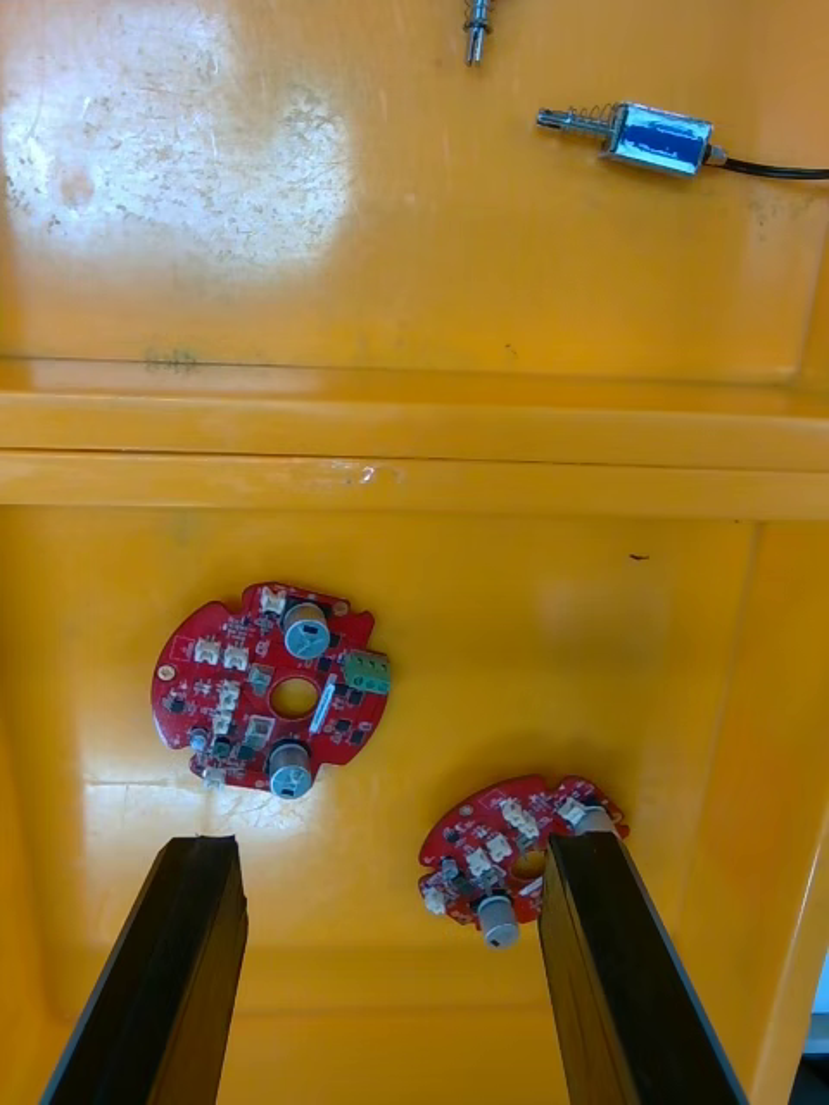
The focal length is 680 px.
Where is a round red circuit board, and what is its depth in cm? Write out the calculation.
Location: (216, 684)
Opposite edges: (156, 724), (372, 651)
Span in the image = sqrt((372 - 156)^2 + (724 - 651)^2) = 228 px
Real span ≈ 8.9 cm
Distance = focal length * real span / span in the image = 680 * 8.9 / 228 = 26.5 cm
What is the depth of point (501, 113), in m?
0.22
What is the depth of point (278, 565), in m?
0.26
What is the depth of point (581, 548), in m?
0.27
